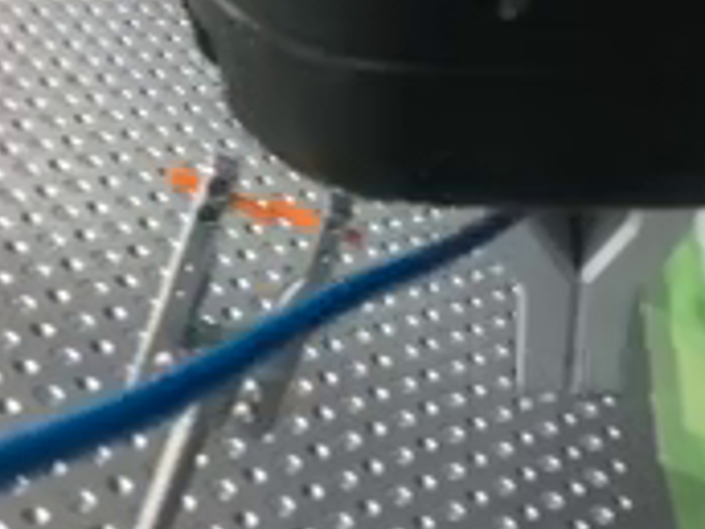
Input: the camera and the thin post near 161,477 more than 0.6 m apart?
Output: No.
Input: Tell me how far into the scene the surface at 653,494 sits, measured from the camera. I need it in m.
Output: 0.476 m.
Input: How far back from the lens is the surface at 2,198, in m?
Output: 0.490 m.
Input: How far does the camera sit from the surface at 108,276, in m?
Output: 0.473 m.
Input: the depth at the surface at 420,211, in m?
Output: 0.586 m.
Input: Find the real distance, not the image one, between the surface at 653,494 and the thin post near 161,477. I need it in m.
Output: 0.248 m.
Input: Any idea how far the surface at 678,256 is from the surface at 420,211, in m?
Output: 0.151 m.
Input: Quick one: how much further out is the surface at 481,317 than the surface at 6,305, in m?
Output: 0.088 m.
